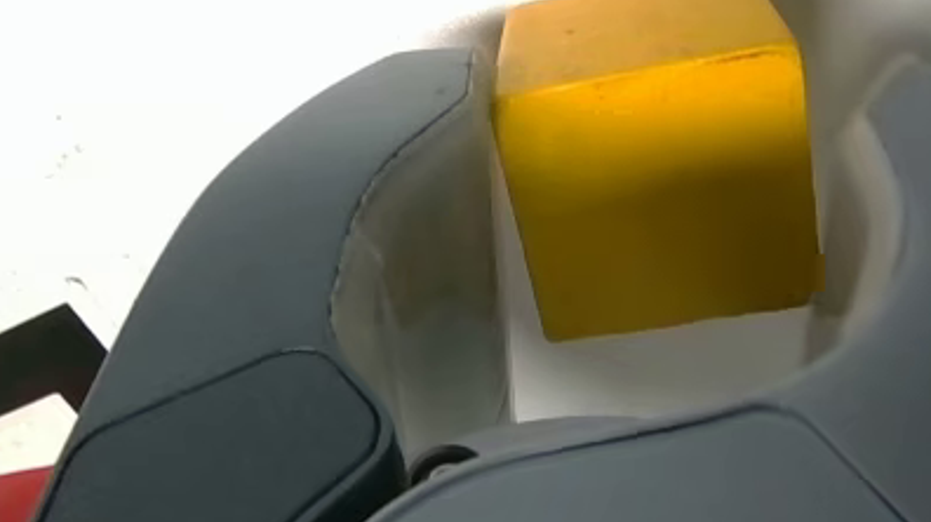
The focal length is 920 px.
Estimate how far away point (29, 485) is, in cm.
21.0
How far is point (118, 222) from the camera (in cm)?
18.2
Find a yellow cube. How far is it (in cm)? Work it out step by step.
Position in the image: (652, 95)
Opposite edges: (505, 177), (805, 127)
Span in pixels = sqrt((805 - 505)^2 + (177 - 127)^2) = 304 px
Actual span: about 3.8 cm
Depth = focal length * actual span / span in pixels = 920 * 3.8 / 304 = 11.5 cm
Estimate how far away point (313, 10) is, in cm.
15.9
